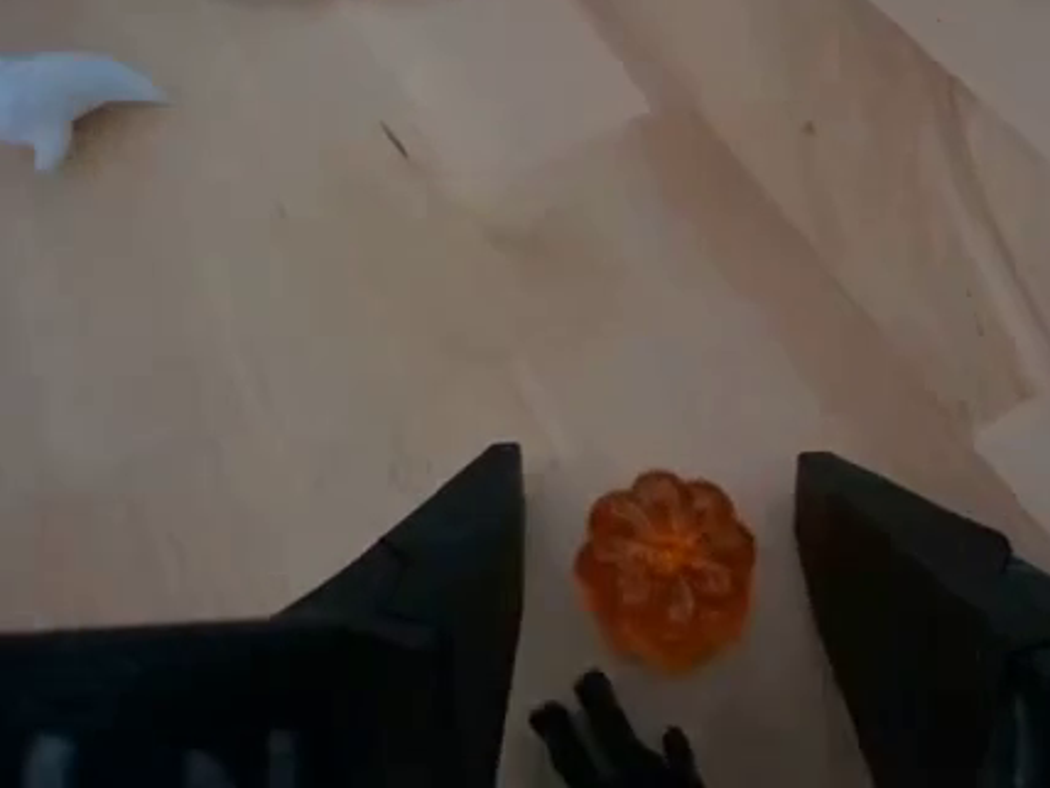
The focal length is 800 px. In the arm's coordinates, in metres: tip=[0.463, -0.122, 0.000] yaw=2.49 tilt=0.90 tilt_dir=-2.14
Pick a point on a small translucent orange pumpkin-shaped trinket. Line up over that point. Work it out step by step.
Small translucent orange pumpkin-shaped trinket: at (663, 568)
Spot straight below the gripper: (701, 491)
Error right in the picture: about -0.005 m
Error up in the picture: about -0.011 m
Picture right, in the arm's axes = (cos(yaw), sin(yaw)) = (cos(2.49), sin(2.49)) = (-0.795, 0.606)
Picture up, in the arm's axes = (-sin(yaw), cos(yaw)) = (-0.606, -0.795)
Move = error right * picture right + error up * picture up = -0.005 * (-0.795, 0.606) + (-0.011) * (-0.606, -0.795) = (0.011, 0.006) m
Goal = tip + move = (0.463, -0.122) + (0.011, 0.006) = (0.474, -0.116) m
Distance to move = sqrt(0.011^2 + 0.006^2) = 0.013 m
Lined up already (within 0.02 m)? 0.013 < 0.02, so yes
